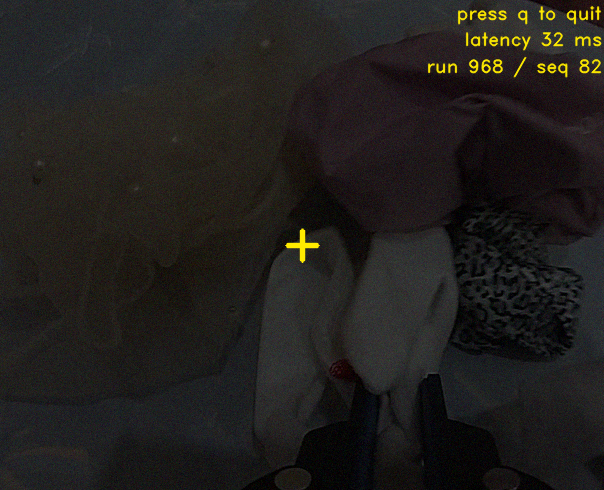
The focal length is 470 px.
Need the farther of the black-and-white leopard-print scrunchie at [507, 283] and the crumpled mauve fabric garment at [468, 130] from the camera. the black-and-white leopard-print scrunchie
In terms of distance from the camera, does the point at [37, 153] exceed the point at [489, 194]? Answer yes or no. no
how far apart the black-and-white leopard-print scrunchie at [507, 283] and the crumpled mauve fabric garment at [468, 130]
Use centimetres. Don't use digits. seven centimetres
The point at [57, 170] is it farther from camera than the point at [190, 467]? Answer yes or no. no
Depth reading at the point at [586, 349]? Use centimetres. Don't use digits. seventeen centimetres
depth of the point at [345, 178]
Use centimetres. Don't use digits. thirteen centimetres
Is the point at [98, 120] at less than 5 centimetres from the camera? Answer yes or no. no
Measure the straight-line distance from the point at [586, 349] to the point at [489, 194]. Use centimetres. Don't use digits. eight centimetres
